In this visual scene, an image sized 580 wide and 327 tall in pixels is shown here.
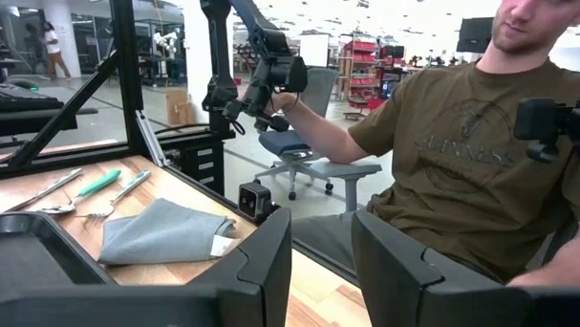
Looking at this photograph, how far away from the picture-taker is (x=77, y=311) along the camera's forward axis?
3.6 centimetres

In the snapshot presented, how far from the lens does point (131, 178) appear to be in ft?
2.07

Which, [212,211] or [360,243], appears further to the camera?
[212,211]

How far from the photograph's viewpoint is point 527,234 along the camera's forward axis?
52.0 centimetres

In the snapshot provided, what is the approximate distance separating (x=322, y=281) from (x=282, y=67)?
1.240 ft

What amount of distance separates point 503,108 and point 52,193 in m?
0.81

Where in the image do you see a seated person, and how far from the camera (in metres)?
(463, 146), 0.559 metres

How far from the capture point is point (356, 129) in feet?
2.39

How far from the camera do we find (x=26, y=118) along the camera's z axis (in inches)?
32.36

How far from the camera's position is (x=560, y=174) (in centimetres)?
46.9

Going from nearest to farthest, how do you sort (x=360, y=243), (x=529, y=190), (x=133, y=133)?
(x=360, y=243) < (x=529, y=190) < (x=133, y=133)

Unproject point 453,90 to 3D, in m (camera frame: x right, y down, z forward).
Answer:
(0.313, -0.140, 0.588)

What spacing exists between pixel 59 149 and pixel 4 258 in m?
0.39

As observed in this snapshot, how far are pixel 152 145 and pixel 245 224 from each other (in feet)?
1.21

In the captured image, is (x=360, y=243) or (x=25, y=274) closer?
(x=360, y=243)

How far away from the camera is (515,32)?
19.12 inches

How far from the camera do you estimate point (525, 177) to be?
19.08 inches

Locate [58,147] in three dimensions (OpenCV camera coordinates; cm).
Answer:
(-52.1, -3.5, 69.7)
